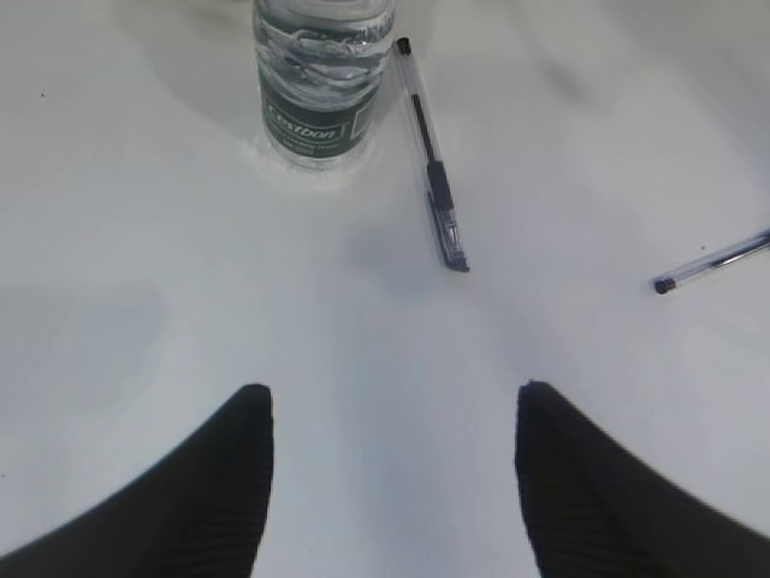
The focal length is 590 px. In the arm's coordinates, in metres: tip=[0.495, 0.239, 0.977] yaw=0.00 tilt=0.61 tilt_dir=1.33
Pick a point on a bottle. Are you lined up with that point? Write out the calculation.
Bottle: pixel (321, 48)
Where the gripper would land, going straight down: (327, 412)
Offset right in the picture ≈ -0.014 m
Offset up in the picture ≈ 0.142 m
Picture right, in the arm's axes = (cos(yaw), sin(yaw)) = (cos(0.00), sin(0.00)) = (1.000, 0.000)
Picture up, in the arm's axes = (-sin(yaw), cos(yaw)) = (0.000, 1.000)
Move = offset right × picture right + offset up × picture up = -0.014 × (1.000, 0.000) + 0.142 × (0.000, 1.000) = (-0.014, 0.142) m
New position = tip + move = (0.495, 0.239) + (-0.014, 0.142) = (0.481, 0.381) m
Length of the move = √((-0.014)² + 0.142²) = 0.143 m
Lined up (within 0.02 m)? 0.143 ≥ 0.02, so no
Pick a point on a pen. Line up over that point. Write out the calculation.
Pen: pixel (439, 195)
Where the gripper would land, going straight down: (327, 412)
Offset right in the picture ≈ 0.062 m
Offset up in the picture ≈ 0.124 m
Picture right, in the arm's axes = (cos(yaw), sin(yaw)) = (cos(0.00), sin(0.00)) = (1.000, 0.000)
Picture up, in the arm's axes = (-sin(yaw), cos(yaw)) = (0.000, 1.000)
Move = offset right × picture right + offset up × picture up = 0.062 × (1.000, 0.000) + 0.124 × (0.000, 1.000) = (0.062, 0.124) m
New position = tip + move = (0.495, 0.239) + (0.062, 0.124) = (0.557, 0.363) m
Length of the move = √(0.062² + 0.124²) = 0.139 m
Lined up to begin with (within 0.02 m)? 0.139 ≥ 0.02, so no
